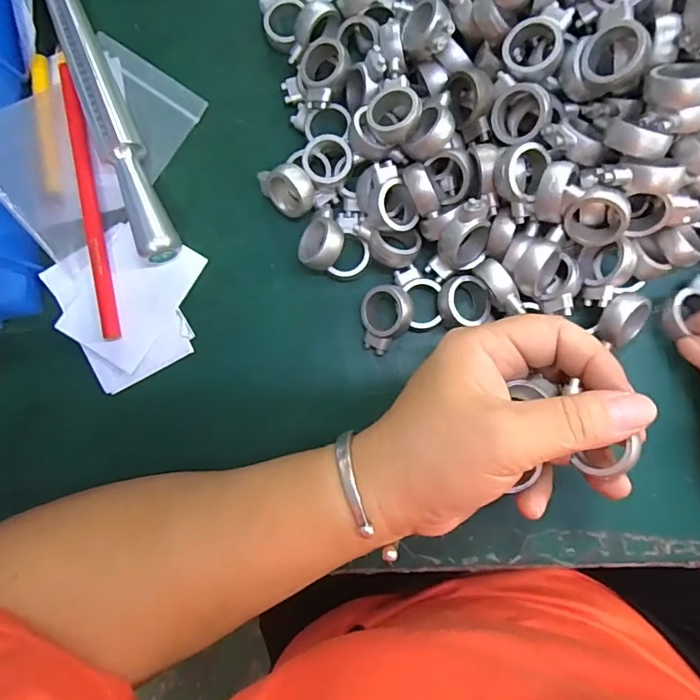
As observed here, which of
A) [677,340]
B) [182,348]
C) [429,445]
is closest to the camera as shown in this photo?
[429,445]

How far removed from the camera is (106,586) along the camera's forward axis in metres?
0.199

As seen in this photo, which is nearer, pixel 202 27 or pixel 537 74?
pixel 537 74

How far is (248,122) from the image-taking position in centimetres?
27.9

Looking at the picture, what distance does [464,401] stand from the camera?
0.614ft

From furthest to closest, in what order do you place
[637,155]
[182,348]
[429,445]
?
[182,348] → [637,155] → [429,445]

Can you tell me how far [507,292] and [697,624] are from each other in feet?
0.900

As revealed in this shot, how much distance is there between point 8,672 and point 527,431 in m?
0.184

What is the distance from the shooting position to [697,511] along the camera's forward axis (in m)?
0.245

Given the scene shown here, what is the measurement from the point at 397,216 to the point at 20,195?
0.634 ft

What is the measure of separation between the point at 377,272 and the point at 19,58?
9.27 inches

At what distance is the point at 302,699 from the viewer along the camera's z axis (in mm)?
181

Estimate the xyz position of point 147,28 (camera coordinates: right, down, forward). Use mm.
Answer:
(-115, -182, 286)

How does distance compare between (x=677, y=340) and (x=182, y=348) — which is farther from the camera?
(x=182, y=348)

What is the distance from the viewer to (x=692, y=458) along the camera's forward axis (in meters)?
0.248

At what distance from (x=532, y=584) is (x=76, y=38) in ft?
1.383

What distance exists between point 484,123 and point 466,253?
0.060m

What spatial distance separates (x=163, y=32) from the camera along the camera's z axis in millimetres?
285

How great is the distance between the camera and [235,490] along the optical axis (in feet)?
0.677

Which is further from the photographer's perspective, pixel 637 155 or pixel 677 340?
pixel 677 340

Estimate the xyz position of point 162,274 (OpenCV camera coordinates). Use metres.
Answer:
(-0.102, -0.041, 0.274)

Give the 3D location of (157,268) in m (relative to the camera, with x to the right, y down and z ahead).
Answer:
(-0.105, -0.044, 0.275)

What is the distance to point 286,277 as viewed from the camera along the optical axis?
0.271 meters
